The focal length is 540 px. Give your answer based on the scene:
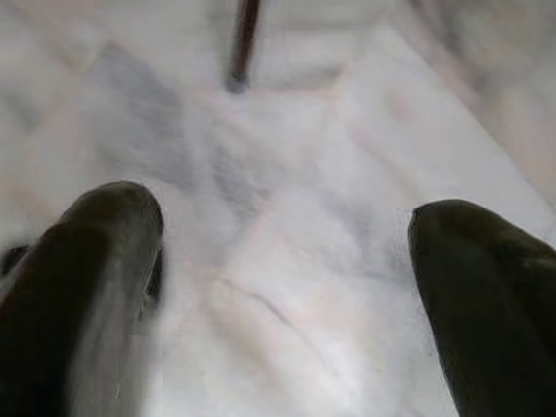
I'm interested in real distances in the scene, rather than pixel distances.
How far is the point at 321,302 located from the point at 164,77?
0.34 meters

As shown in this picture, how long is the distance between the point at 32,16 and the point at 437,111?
0.51m

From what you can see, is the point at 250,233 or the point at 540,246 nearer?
the point at 540,246

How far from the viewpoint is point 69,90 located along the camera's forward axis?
0.62 metres

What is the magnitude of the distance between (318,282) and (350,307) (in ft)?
0.17

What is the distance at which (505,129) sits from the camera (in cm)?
70.0

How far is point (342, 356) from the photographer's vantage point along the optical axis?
685 millimetres

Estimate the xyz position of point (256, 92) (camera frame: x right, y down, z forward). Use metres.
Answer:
(-0.028, -0.144, 0.654)

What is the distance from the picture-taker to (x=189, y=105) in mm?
644

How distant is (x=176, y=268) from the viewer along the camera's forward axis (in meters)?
0.65

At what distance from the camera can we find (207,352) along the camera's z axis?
665 millimetres

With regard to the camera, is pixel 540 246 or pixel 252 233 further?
pixel 252 233

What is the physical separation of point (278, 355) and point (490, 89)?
1.413ft

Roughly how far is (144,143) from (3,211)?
18.5 cm

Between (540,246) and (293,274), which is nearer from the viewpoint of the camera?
(540,246)

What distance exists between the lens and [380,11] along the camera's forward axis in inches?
26.38

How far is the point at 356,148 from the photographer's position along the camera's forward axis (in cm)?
67.6

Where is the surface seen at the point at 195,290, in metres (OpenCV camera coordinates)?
(-0.103, 0.100, 0.659)

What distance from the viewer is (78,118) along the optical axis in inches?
24.63

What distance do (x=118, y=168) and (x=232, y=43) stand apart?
20.7 centimetres

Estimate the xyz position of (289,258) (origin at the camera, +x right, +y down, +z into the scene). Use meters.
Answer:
(0.012, 0.061, 0.672)
